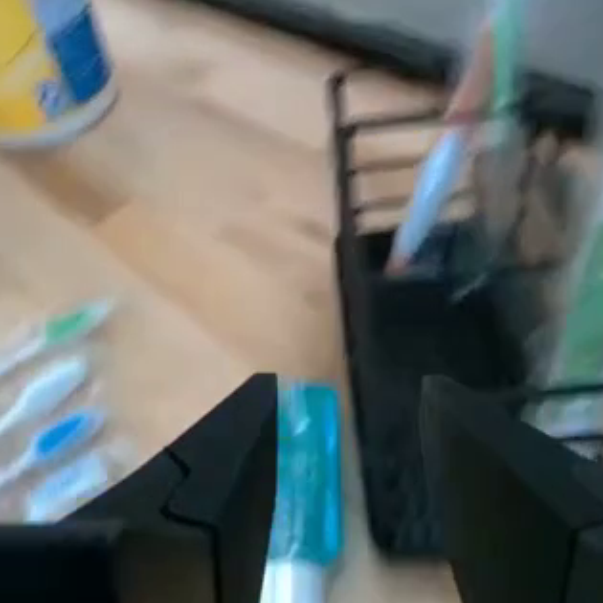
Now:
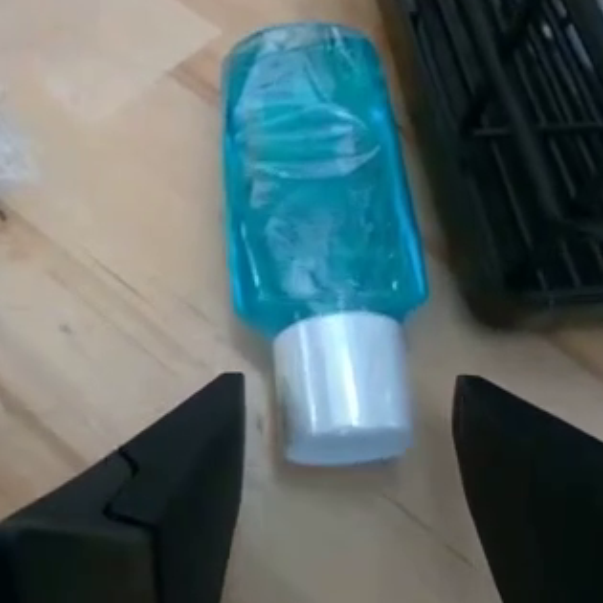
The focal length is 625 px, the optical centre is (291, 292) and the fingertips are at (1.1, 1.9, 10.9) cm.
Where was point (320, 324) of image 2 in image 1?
[277, 567]
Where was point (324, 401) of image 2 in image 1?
out of view
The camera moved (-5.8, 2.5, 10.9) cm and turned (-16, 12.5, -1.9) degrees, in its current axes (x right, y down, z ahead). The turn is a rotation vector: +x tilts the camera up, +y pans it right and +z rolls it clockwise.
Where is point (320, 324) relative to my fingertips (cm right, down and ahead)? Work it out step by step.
Same point in image 1: (277, 567)
Lens distortion: small
Without the rotation = (277, 567) rotated by (16, -12.5, 1.9) degrees = (137, 379)
Disparity in x = 137 - 320 = -183 px
Pixels from centre = 137 - 291 = -154 px
Depth = (focal length * move right - pixels from centre * move ahead) / disparity = (625 * (-5.8) - (-154) * 10.9) / (-183) = (-3625 - (-1678.6)) / (-183) = -1946.4 / (-183) = 10.6 cm
Right of the camera = (x - centre x) * depth / focal length = (320 - 291) * 10.6 / 625 = 0.5 cm
Down from the camera = (y - centre y) * depth / focal length = (324 - 292) * 10.6 / 625 = 0.5 cm
Offset = (right, down, depth) - fingertips = (0.5, 0.5, 10.6) - (1.1, 1.9, 10.9) = (-0.6, -1.4, -0.3) cm
Is that point where the fingertips would close? maybe
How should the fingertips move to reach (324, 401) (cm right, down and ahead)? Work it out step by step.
Same point in image 1: out of view, so can't triangulate
Estimated depth ≈ 9.9 cm
Right of the camera = (x - centre x) * depth / focal length = (324 - 291) * 9.9 / 625 = 0.5 cm
Down from the camera = (y - centre y) * depth / focal length = (401 - 292) * 9.9 / 625 = 1.7 cm
Offset = (right, down, depth) - fingertips = (0.5, 1.7, 9.9) - (1.1, 1.9, 10.9) = (-0.6, -0.2, -1.0) cm
Is that point where the fingertips would close? yes
